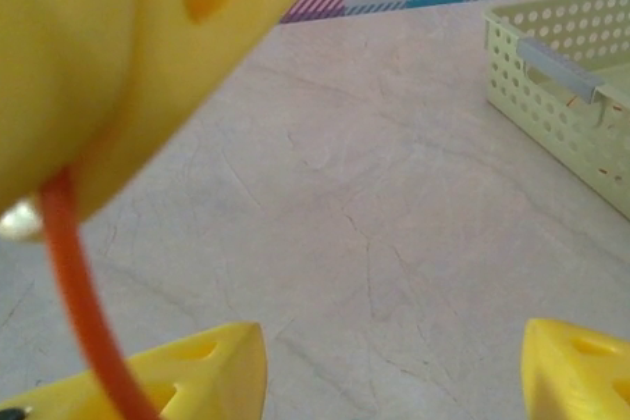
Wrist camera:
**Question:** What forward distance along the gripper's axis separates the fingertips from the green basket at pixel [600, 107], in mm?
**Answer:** 252 mm along the approach axis.

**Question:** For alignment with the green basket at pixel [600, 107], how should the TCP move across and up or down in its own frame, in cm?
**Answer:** The gripper should go 13 cm to the right and 6 cm down.

